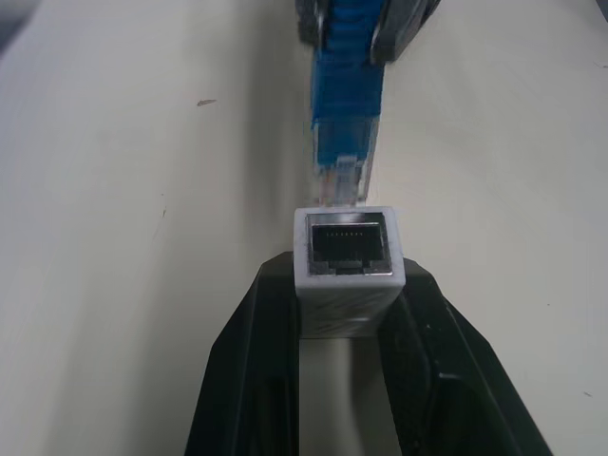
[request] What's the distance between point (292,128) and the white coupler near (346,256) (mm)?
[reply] Estimated: 67 mm.
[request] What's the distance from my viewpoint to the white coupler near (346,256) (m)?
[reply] About 0.071 m.
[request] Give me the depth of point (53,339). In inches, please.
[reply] That's 3.6 in.
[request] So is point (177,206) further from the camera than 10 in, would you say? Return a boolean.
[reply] false
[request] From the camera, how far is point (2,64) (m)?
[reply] 0.134 m or so.
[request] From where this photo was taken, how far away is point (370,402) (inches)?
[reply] 3.3 in, roughly.
